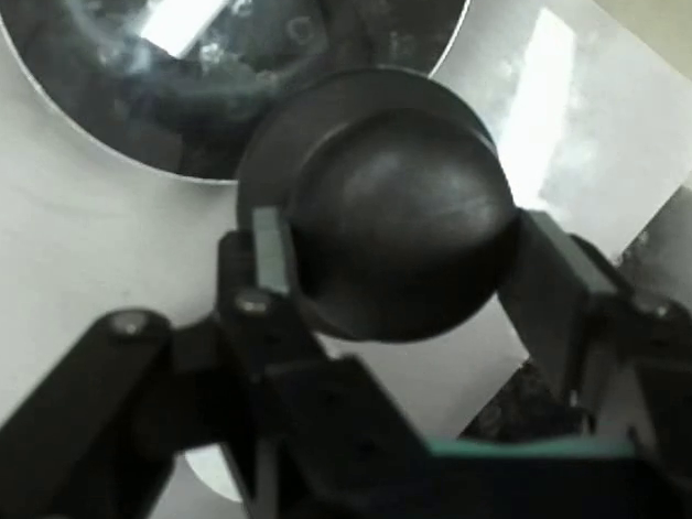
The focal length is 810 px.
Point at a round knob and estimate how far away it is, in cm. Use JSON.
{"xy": [413, 213], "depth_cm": 15.2}
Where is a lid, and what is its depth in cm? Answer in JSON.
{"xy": [49, 248], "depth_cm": 54.5}
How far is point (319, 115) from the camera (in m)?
0.168
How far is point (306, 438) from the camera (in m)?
0.091
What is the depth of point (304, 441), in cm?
9.1
